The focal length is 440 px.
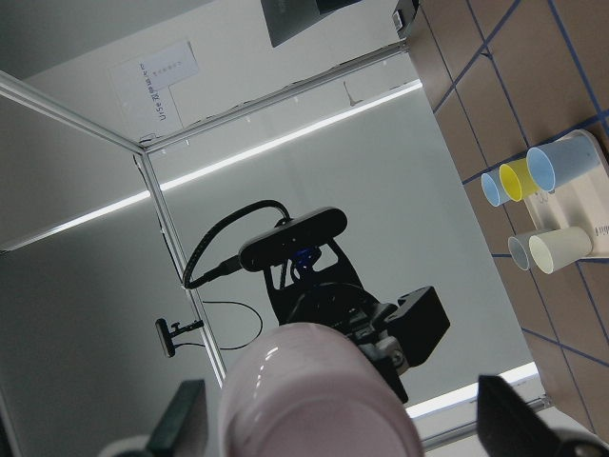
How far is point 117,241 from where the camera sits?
7.732 ft

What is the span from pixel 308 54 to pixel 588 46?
77.94 inches

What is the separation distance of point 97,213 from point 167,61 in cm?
93.6

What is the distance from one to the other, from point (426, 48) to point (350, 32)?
52.08 inches

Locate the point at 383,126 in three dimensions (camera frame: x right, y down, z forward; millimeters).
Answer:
(374, -510, 2255)

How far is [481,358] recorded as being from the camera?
2.178 m

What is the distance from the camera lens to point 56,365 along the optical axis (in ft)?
7.747

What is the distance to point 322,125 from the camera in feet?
7.480

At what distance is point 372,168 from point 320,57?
714 millimetres

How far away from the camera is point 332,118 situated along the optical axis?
2279mm

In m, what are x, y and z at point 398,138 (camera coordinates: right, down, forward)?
(0.451, -0.445, 2.247)

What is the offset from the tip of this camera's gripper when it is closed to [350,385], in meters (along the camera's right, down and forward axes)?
(0.001, -0.013, -0.029)

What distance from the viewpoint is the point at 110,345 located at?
7.679ft

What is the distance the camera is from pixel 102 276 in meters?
2.357

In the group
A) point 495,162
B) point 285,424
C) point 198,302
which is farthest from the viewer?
point 198,302

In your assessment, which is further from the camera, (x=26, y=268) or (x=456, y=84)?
(x=26, y=268)

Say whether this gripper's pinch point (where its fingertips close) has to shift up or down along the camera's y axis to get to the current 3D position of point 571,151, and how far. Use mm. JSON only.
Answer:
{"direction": "up", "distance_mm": 176}

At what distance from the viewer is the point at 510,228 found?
1.147 m

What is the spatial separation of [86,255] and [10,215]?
49.3 cm

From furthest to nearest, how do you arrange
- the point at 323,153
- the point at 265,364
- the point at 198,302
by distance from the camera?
1. the point at 323,153
2. the point at 198,302
3. the point at 265,364

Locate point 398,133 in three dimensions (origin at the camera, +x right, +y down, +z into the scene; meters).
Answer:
(0.451, -0.470, 2.248)

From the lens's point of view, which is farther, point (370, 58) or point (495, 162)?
point (370, 58)

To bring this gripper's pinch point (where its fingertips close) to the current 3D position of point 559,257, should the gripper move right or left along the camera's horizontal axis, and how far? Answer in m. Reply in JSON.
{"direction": "right", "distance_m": 0.451}

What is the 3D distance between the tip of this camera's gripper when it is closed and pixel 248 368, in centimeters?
3.5

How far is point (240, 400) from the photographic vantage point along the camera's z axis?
142 mm

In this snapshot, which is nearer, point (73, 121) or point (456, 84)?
point (73, 121)

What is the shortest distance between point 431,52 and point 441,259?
1.232 meters
